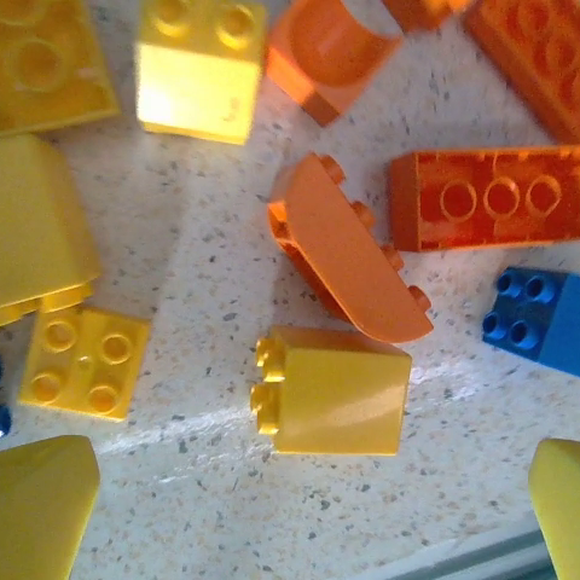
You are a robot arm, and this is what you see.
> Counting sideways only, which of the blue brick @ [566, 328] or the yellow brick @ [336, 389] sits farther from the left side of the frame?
the blue brick
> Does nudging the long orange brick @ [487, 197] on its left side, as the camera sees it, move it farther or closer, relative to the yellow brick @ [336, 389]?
farther
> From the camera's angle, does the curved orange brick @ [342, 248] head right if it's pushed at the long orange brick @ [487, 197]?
yes
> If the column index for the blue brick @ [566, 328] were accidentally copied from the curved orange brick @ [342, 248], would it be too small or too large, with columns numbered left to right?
too small
